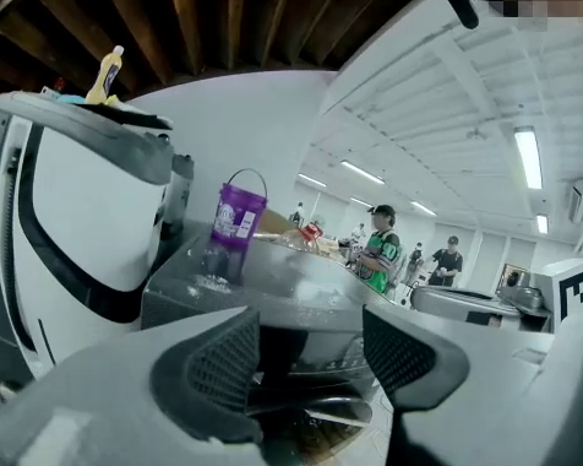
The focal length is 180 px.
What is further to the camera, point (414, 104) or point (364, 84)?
point (414, 104)

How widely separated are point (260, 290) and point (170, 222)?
3.249 feet

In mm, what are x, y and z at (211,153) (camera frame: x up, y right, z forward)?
(651, -684, 1419)

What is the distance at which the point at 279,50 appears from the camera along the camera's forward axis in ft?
3.76

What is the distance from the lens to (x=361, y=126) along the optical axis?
235.9 centimetres

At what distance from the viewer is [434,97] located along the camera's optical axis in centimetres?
128.4

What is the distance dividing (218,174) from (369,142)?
8.460ft

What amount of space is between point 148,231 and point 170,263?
0.764 ft

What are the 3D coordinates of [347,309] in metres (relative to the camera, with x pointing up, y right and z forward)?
(-0.167, 0.118, 0.376)

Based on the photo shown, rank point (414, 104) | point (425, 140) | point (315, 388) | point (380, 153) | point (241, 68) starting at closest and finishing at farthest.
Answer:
point (315, 388)
point (241, 68)
point (414, 104)
point (425, 140)
point (380, 153)

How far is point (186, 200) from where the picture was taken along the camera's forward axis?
1.19 meters

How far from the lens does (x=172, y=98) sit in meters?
1.16

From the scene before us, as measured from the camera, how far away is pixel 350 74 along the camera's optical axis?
1.28 m

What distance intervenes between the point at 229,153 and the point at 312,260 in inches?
48.43

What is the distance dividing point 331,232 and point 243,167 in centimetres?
440.8

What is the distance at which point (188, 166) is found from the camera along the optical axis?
3.452 ft

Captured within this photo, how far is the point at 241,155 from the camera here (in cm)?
149.6

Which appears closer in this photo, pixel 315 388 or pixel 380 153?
pixel 315 388

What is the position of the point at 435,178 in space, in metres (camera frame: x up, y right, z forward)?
(1.004, 2.726, 2.821)

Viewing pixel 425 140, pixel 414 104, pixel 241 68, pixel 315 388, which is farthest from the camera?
pixel 425 140

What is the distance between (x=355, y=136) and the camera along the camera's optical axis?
2785 millimetres

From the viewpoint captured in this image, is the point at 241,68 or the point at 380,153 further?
the point at 380,153

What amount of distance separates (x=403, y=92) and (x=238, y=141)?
1.81m
